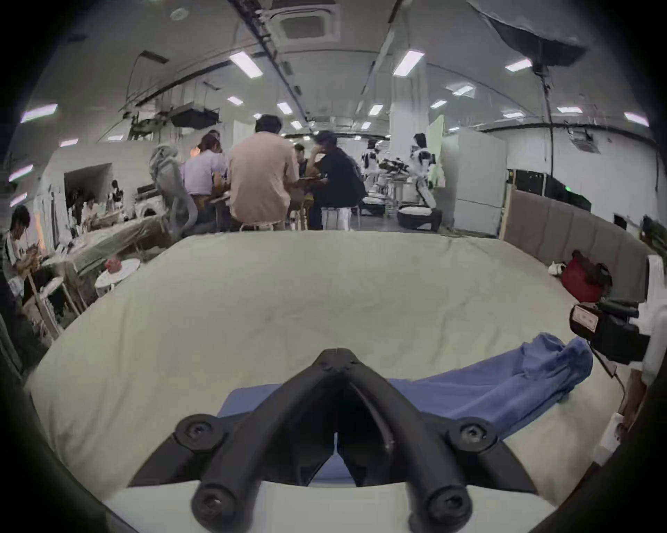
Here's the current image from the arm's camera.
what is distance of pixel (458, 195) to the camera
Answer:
264.6 centimeters.
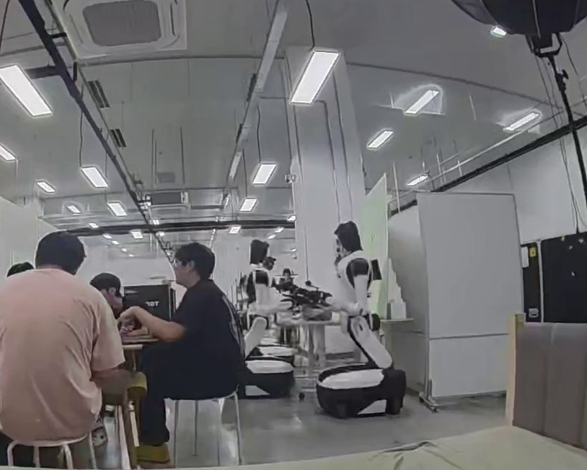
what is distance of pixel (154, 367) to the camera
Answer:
197.9 centimeters.
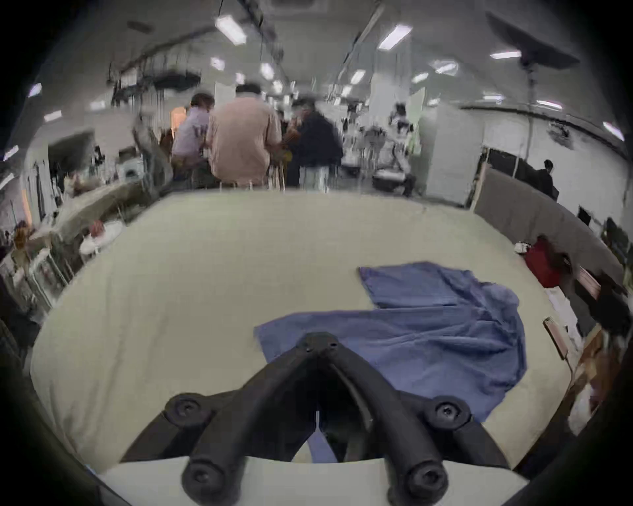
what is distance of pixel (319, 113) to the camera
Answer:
148.2 centimeters.
